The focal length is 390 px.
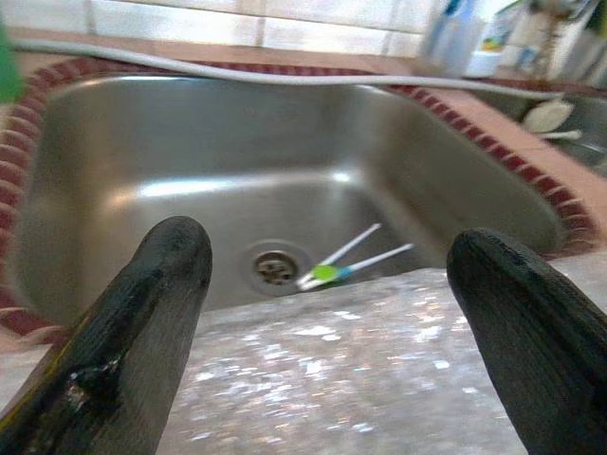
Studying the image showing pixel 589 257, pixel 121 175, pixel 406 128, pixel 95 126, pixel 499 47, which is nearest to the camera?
pixel 589 257

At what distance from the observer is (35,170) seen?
0.816 ft

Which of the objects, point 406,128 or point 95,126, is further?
point 406,128

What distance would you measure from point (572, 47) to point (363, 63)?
358mm

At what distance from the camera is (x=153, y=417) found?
6.8cm

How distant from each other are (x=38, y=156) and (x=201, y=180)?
220mm

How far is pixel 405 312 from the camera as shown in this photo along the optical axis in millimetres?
161

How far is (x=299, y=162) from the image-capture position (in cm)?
51.9

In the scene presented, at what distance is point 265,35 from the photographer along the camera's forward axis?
1.587ft

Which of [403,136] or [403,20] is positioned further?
[403,20]

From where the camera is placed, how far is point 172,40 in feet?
1.467

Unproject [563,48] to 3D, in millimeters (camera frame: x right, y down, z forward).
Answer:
(407, -280, 598)

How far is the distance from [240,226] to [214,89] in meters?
0.156

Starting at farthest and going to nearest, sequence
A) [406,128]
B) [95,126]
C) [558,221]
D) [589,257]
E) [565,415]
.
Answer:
[406,128], [95,126], [558,221], [589,257], [565,415]

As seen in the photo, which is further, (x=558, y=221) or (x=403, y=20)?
(x=403, y=20)

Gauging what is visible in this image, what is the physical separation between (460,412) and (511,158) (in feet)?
1.016

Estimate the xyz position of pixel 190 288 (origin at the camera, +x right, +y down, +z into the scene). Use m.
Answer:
(-0.025, 0.014, 0.084)

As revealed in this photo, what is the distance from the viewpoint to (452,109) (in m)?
0.444

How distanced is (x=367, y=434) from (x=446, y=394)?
1.38 inches

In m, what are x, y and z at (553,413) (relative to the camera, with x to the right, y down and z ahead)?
(0.043, 0.032, 0.065)

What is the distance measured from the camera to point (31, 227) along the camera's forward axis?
222mm

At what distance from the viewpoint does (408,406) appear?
133 mm

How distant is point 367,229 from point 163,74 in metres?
0.296
